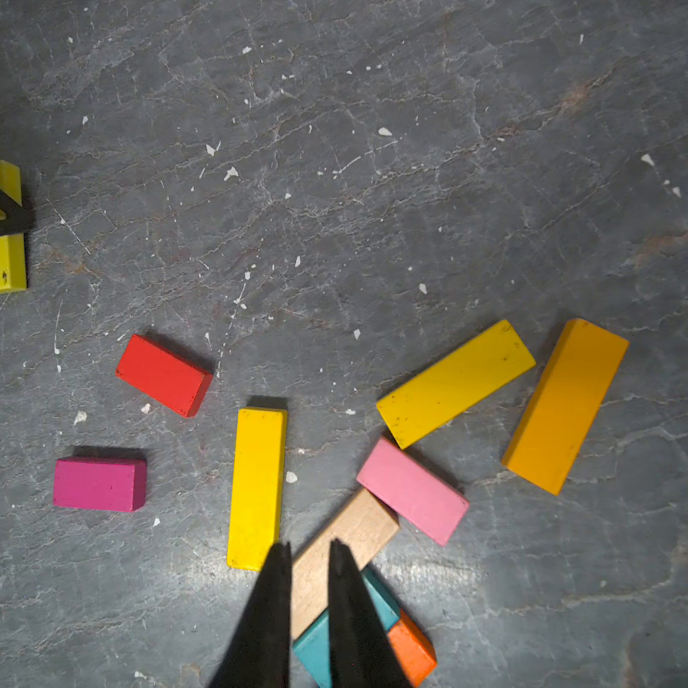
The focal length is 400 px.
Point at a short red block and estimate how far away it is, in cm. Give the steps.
Position in the image: (163, 376)
Edge pixels: (123, 355), (203, 398)
Apparent size = sqrt((203 - 123)^2 + (398 - 355)^2) = 91 px
True size ≈ 6.2 cm
Depth = focal length * true size / apparent size = 400 * 6.2 / 91 = 27.3 cm
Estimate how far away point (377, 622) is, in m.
0.069
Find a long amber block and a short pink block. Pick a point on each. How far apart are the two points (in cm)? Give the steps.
Long amber block: pixel (564, 406), depth ≈ 22.6 cm
Short pink block: pixel (412, 490), depth ≈ 23.5 cm
Difference in the image plane ≈ 9.7 cm
Depth difference = 23.5 - 22.6 = 0.9 cm
Total distance = sqrt(difference in the image plane^2 + depth difference^2) = sqrt(9.7^2 + 0.9^2) = 9.7 cm
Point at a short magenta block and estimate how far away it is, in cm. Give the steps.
Position in the image: (98, 484)
Edge pixels: (54, 482), (145, 486)
Apparent size = sqrt((145 - 54)^2 + (486 - 482)^2) = 91 px
True size ≈ 6.3 cm
Depth = focal length * true size / apparent size = 400 * 6.3 / 91 = 27.7 cm
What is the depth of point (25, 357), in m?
0.298
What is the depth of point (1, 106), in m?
0.326
